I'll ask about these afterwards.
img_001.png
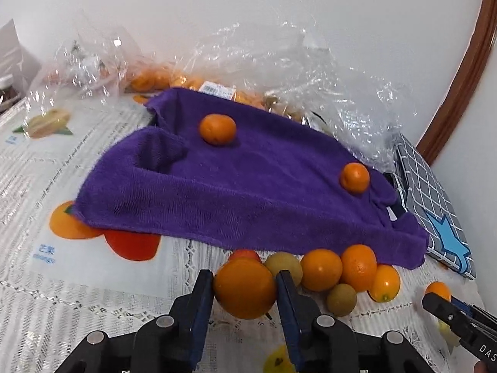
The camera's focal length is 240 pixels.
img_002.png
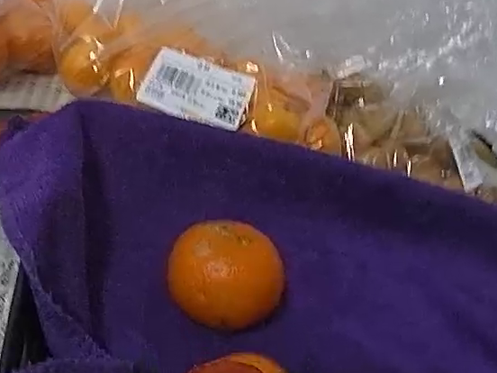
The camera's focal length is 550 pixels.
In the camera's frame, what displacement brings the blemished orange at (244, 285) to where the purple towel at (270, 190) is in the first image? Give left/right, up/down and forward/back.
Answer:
Right 0.026 m, up 0.058 m and forward 0.127 m
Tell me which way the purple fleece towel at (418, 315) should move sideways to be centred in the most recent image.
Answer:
Left
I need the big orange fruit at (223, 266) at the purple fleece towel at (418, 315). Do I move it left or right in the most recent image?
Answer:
Right
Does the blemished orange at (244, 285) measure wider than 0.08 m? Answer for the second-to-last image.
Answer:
No
